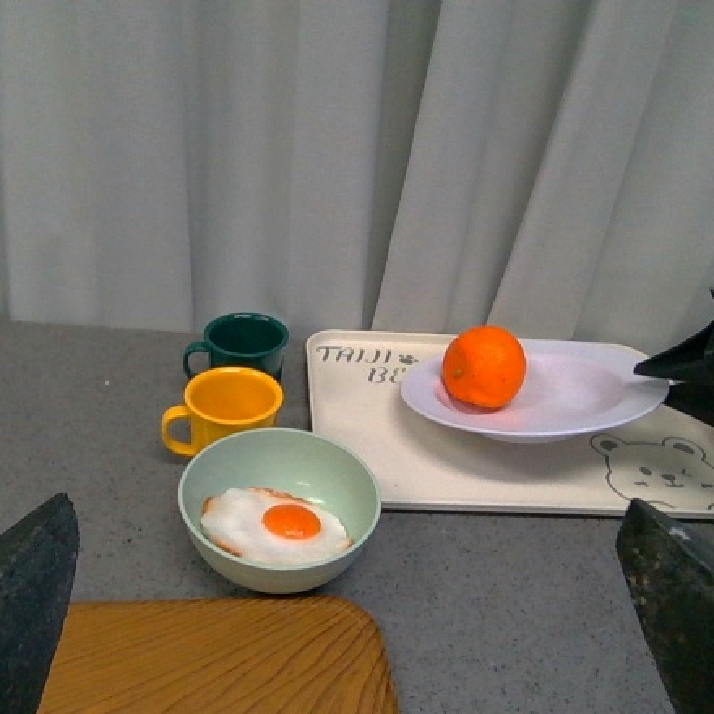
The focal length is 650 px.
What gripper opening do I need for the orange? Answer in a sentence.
The width of the orange is 7.0 centimetres.

